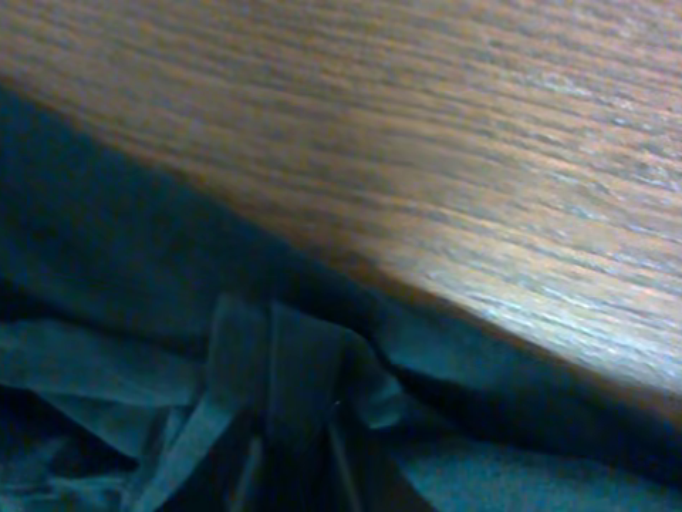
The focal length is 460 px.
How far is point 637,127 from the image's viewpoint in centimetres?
10.7

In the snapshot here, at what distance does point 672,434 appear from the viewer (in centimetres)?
11.5

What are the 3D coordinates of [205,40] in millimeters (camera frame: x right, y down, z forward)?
(-33, -53, 110)

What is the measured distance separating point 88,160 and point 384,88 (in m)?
0.075

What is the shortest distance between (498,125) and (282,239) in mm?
57

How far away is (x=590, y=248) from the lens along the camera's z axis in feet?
0.364

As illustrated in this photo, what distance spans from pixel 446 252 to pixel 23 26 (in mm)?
124

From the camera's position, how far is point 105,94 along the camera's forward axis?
0.113m

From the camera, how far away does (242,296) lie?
11.1cm

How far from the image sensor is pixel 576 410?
11.4cm

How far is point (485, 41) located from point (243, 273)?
77mm

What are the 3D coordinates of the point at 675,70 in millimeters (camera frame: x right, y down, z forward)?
(71, -40, 105)

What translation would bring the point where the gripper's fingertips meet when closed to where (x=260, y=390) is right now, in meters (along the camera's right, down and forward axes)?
(-0.009, -0.003, 0.012)

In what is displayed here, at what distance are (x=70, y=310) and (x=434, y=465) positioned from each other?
0.098 meters

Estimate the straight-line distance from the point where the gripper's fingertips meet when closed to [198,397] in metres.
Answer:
0.029

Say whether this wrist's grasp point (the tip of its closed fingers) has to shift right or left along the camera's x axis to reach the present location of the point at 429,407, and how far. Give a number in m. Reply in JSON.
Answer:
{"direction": "right", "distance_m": 0.031}

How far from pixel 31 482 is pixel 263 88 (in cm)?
11.6

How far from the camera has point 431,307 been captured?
0.115 meters

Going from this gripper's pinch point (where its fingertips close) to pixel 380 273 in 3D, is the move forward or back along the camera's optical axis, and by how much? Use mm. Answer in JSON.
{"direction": "forward", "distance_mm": 21}

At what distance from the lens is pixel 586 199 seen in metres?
0.110

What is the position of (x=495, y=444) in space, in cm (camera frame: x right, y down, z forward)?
(3.7, 4.5, 11.4)

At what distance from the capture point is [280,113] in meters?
0.111
